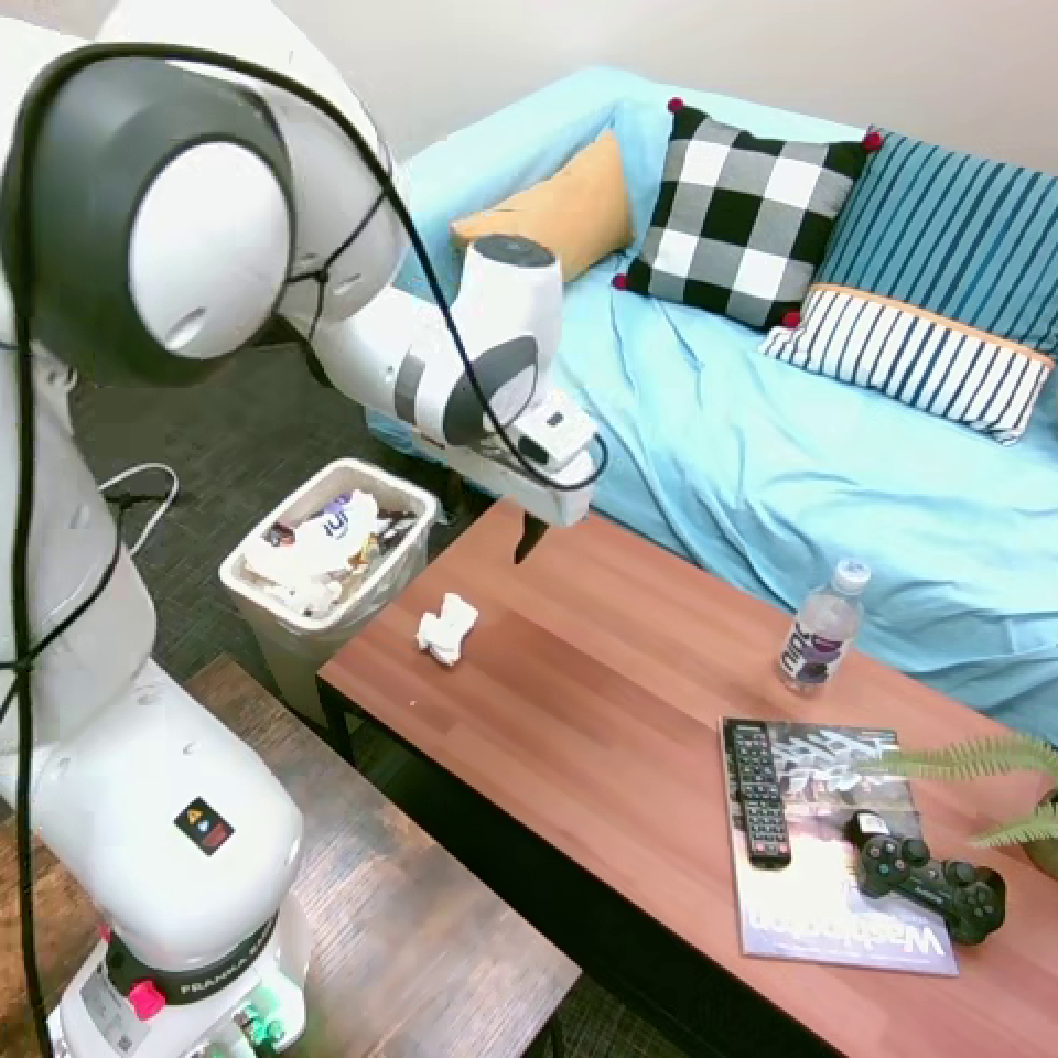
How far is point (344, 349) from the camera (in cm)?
66.9
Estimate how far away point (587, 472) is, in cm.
78.0
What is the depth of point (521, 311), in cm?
66.1
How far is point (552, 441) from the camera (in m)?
0.744
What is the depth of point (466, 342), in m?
0.636
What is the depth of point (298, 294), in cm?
44.4
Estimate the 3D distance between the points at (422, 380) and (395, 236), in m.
0.188
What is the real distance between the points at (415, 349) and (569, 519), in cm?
23.8
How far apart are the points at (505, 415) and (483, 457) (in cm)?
15.0
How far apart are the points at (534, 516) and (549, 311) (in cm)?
22.1
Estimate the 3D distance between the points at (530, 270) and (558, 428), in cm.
15.3
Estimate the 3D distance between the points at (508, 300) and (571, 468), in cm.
17.7
